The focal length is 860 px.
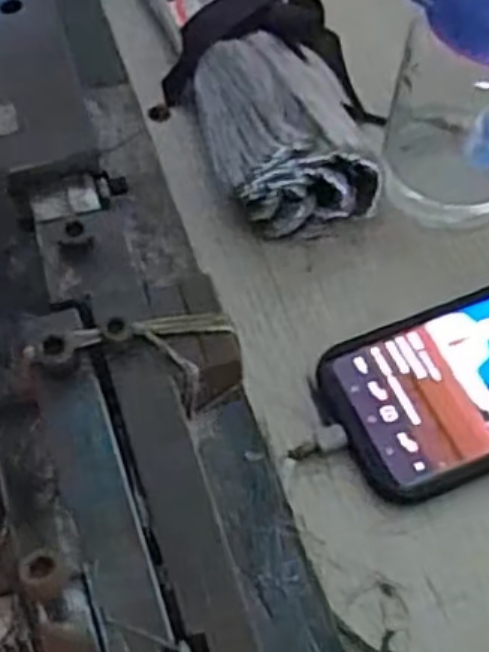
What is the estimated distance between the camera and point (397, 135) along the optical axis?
1.453 ft

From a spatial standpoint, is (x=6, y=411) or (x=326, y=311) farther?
(x=326, y=311)

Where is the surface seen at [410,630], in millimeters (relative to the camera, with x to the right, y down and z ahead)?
(66, 120, 336)

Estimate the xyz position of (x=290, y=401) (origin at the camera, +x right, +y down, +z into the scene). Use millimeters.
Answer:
(21, 34, 386)

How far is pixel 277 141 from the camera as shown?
1.293ft

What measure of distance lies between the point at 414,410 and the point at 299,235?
0.109 m

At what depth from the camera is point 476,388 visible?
379 millimetres

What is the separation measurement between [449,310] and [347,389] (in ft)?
0.209

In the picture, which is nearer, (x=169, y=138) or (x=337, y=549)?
(x=337, y=549)

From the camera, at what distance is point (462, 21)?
343 mm

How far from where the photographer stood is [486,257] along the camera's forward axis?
42.2 cm

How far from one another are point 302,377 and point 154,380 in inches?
7.16

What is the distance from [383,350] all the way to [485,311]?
52 millimetres

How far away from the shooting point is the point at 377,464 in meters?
0.365

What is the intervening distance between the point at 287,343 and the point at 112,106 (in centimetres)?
13.8

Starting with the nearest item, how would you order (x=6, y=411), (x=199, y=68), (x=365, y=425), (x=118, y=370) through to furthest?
(x=118, y=370) → (x=6, y=411) → (x=365, y=425) → (x=199, y=68)

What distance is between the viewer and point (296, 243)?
43.2 centimetres

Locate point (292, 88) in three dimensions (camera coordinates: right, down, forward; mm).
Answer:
(22, -111, 413)

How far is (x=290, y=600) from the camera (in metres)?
0.299

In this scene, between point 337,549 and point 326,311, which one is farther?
point 326,311

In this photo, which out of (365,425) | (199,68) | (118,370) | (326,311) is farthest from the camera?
(199,68)

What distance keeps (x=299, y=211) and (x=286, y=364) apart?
7.8 centimetres

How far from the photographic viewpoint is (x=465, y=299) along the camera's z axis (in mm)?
404
